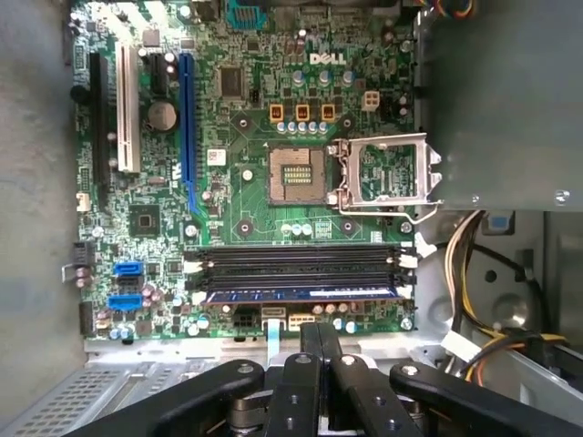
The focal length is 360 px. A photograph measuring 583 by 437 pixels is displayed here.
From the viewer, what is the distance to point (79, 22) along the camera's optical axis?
9.90 inches

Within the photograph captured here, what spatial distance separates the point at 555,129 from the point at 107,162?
0.846ft

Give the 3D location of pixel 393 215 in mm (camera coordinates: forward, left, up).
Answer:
(247, -69, 5)

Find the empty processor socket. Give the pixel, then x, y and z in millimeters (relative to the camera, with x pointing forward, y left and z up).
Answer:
[300,176], at (261, -6, 34)

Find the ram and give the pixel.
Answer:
(301, 293)

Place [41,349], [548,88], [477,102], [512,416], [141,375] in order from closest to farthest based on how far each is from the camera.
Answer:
[512,416]
[548,88]
[477,102]
[41,349]
[141,375]

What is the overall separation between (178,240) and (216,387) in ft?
0.585

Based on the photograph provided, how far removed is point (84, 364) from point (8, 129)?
0.171 m

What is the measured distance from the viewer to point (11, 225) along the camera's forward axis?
19.9 centimetres

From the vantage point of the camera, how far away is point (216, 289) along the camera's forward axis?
25.9 cm

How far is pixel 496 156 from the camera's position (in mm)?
179

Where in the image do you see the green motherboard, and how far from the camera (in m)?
(238, 137), 0.260 m

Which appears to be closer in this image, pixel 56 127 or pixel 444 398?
pixel 444 398

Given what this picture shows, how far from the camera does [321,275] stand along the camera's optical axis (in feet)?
0.854

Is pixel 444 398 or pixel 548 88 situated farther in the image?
pixel 548 88

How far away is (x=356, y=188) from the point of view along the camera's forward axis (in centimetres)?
25.5

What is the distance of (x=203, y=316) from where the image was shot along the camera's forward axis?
0.860ft

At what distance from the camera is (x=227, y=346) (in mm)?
276

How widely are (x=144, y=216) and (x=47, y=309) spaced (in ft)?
0.276

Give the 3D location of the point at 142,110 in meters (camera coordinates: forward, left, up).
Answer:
(0.255, 0.107, 0.080)
